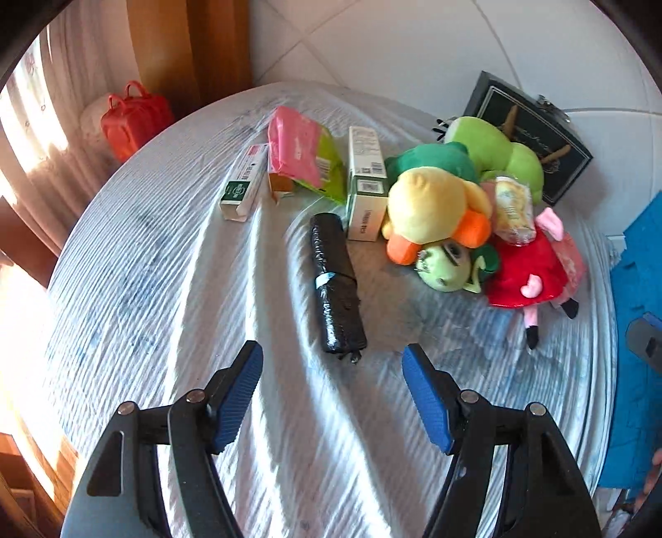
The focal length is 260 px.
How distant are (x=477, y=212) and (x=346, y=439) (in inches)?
9.46

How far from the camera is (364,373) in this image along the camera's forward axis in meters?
0.213

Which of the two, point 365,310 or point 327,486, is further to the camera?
point 365,310

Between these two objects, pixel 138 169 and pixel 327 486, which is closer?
pixel 327 486

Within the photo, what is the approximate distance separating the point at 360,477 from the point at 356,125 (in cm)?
49.4

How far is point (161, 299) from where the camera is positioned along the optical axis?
0.759 ft

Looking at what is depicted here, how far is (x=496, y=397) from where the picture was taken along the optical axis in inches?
8.10

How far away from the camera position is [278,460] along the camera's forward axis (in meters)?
0.171

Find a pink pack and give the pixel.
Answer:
[295, 152]

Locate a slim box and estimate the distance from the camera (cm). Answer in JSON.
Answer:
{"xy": [243, 181], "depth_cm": 28.9}

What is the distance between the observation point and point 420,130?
413mm

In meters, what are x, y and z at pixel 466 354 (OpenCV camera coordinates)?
(0.140, 0.079, 0.227)

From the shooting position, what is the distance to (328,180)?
0.299 metres

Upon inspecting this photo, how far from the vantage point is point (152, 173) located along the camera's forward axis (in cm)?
32.1

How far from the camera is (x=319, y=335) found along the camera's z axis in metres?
0.224

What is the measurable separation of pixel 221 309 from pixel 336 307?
0.373 feet

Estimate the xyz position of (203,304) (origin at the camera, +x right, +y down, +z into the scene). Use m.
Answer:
(-0.127, 0.028, 0.233)

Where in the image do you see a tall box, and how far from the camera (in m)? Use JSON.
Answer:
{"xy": [366, 181], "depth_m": 0.241}

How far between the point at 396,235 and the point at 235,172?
8.76 inches

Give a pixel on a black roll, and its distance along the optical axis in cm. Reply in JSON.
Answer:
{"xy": [338, 285], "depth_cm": 23.0}
